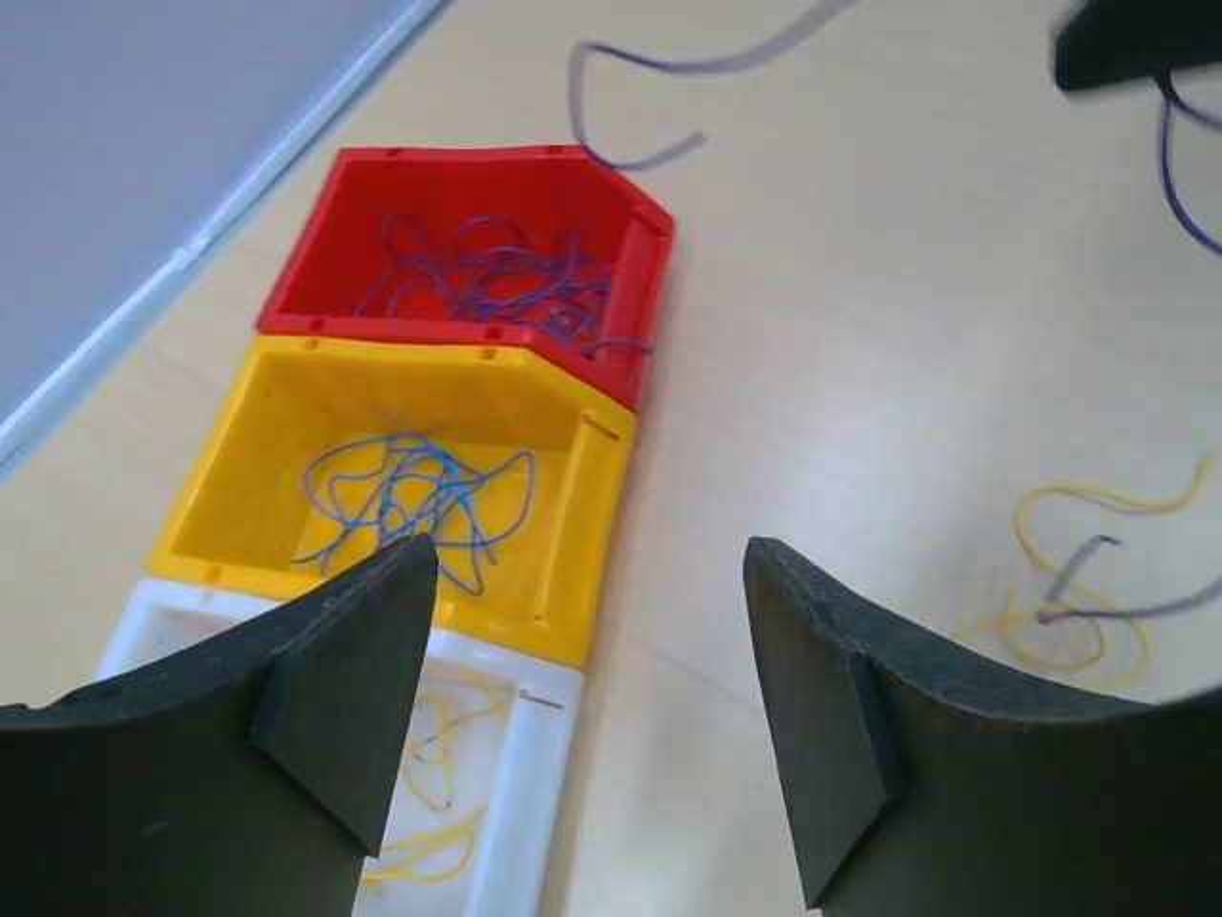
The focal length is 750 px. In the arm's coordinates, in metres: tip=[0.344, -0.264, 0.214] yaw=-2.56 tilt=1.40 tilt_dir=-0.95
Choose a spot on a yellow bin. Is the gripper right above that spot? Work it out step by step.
Yellow bin: at (308, 396)
Going straight down, the gripper lands at: (692, 723)
Offset right in the image ~ -0.177 m
Offset up in the image ~ 0.153 m
Image right, in the arm's axes = (cos(yaw), sin(yaw)) = (cos(-2.56), sin(-2.56)) = (-0.836, -0.549)
Image up, in the arm's axes = (-sin(yaw), cos(yaw)) = (0.549, -0.836)
Move = offset right * image right + offset up * image up = -0.177 * (-0.836, -0.549) + 0.153 * (0.549, -0.836) = (0.232, -0.031) m
Target = tip + move = (0.344, -0.264) + (0.232, -0.031) = (0.576, -0.295) m
Length of the move = sqrt(0.232**2 + (-0.031)**2) = 0.234 m
Lined up (within 0.02 m)? 0.234 >= 0.02, so no
